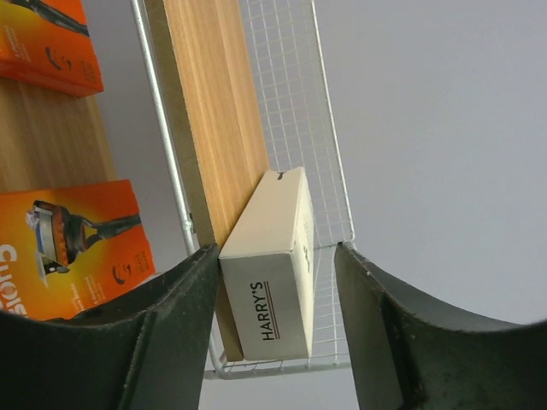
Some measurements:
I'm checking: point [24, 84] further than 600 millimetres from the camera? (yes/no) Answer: No.
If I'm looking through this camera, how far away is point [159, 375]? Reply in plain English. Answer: Point [159, 375] sits about 75 millimetres away.
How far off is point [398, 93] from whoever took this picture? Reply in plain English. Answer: Close to 382 millimetres.
